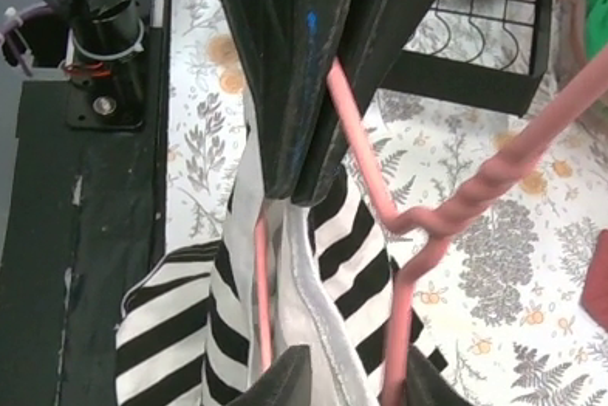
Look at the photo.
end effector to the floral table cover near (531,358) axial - 20.9 cm.
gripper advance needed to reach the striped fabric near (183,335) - 19.1 cm.
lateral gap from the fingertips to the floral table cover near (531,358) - 15.2 cm right.
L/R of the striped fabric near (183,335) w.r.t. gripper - Left.
